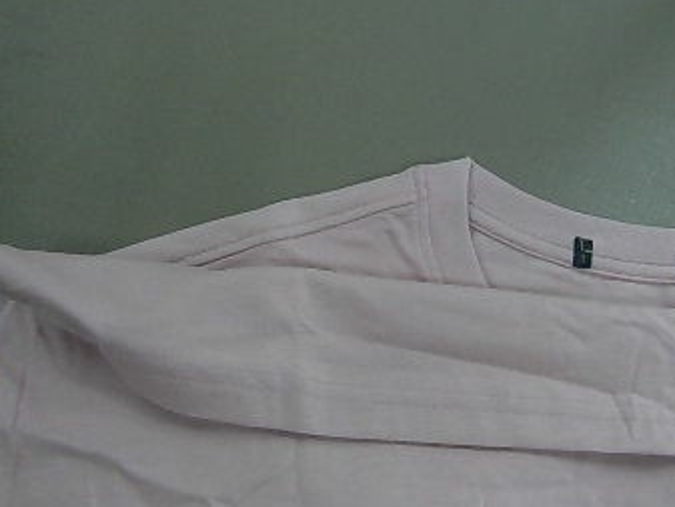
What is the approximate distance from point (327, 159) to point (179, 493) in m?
0.137

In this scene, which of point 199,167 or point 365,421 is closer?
point 365,421

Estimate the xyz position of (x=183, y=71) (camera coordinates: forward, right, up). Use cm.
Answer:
(37.2, -6.1, 7.2)

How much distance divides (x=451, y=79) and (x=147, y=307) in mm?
155

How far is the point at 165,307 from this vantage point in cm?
33.9

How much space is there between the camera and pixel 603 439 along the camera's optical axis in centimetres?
34.8

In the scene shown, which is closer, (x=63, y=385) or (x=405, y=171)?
(x=63, y=385)

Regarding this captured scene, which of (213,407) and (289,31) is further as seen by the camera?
(289,31)

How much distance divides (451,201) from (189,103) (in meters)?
0.110

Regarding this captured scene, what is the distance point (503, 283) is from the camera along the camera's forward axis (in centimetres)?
36.4

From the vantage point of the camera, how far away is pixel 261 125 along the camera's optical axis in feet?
1.213

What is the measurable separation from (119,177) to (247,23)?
83mm

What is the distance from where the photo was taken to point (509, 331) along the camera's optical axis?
35.5 cm

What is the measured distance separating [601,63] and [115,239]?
8.51 inches

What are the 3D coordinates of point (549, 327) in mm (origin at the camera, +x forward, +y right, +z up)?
(357, 82, -29)

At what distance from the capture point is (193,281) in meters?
0.344

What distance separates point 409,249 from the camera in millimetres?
362

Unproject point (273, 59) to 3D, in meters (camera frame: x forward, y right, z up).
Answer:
(0.378, -0.026, 0.079)

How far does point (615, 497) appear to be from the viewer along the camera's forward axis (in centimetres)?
34.3

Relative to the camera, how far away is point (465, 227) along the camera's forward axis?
0.367 m

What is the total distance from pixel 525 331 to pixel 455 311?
0.029 m
